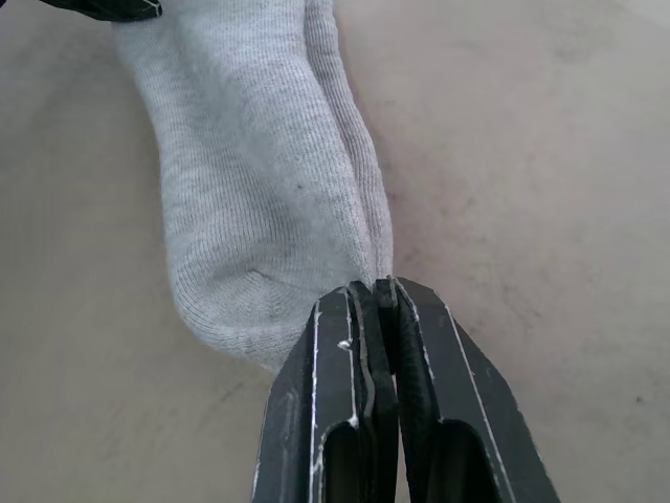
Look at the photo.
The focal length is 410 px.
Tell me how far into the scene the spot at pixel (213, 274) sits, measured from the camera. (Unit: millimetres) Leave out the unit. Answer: 124
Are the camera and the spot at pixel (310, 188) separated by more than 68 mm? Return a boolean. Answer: true
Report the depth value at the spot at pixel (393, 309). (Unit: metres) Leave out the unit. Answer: 0.08
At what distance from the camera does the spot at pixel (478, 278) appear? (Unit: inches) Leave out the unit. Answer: 5
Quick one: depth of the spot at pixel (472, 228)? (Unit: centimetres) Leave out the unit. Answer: 12
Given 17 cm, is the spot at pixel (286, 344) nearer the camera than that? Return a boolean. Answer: true
